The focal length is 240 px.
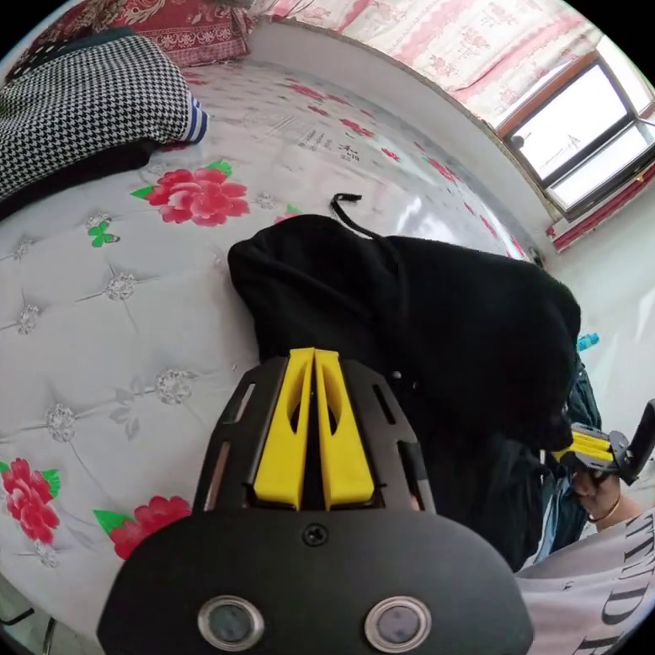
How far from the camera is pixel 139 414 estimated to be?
0.131 meters

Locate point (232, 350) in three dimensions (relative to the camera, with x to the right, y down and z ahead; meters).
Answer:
(-0.077, 0.018, 0.184)

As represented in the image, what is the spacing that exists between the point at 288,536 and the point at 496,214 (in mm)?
1681

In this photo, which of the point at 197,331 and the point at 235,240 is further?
the point at 235,240

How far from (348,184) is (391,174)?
218 millimetres

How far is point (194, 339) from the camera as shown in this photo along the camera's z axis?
0.568 feet

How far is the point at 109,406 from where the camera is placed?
0.401 ft

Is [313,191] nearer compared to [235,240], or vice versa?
[235,240]

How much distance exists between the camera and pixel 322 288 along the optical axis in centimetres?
20.6

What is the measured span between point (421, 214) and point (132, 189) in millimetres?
537

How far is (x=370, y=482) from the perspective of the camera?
0.192ft

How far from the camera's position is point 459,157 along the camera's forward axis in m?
1.034

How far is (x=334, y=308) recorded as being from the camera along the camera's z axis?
21.0 cm

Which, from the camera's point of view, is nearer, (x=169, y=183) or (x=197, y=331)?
(x=197, y=331)

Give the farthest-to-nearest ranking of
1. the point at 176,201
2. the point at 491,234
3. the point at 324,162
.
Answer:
1. the point at 491,234
2. the point at 324,162
3. the point at 176,201

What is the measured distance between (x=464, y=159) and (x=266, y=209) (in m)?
1.400

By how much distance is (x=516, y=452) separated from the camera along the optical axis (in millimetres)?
243

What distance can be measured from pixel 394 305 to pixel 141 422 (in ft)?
0.748

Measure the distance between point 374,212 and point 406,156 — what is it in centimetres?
56.5

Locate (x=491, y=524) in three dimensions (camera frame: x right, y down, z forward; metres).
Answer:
(0.229, 0.259, 0.203)

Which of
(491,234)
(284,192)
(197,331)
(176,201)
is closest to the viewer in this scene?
(197,331)

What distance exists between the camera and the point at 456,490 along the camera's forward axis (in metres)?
0.181

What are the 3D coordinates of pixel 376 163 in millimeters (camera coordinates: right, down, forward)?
(127, -420, 526)
